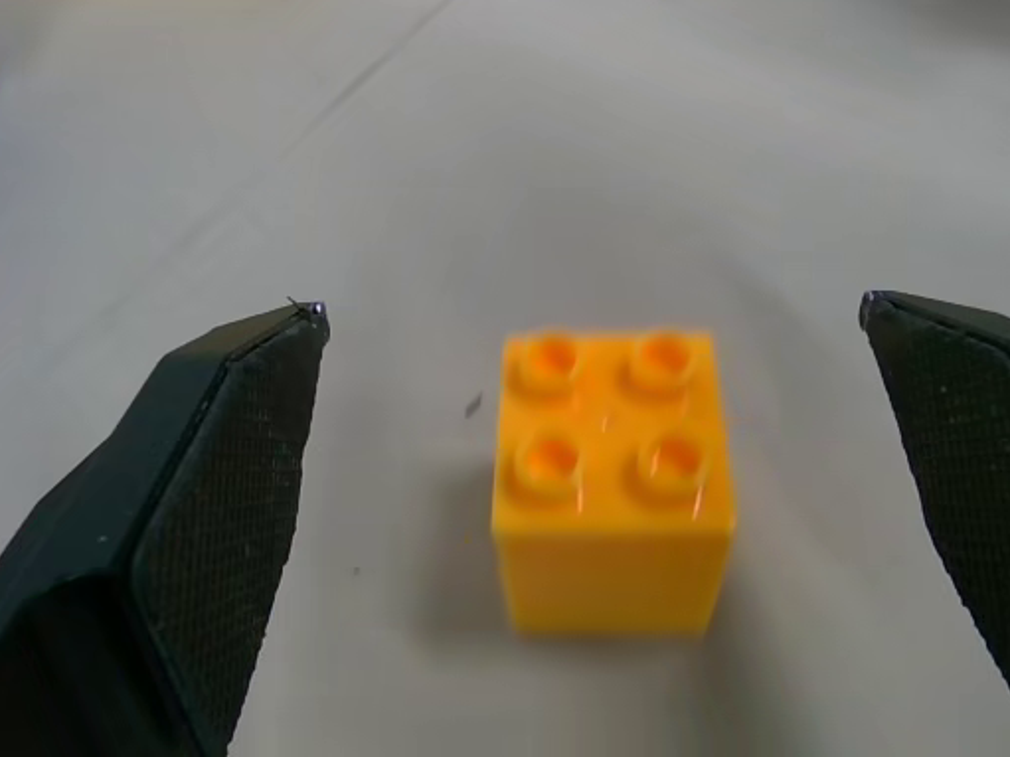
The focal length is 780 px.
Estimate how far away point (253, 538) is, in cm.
7.6
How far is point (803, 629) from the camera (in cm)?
11.9
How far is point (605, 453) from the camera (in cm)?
10.6
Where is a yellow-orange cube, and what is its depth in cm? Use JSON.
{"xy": [613, 489], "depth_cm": 10.2}
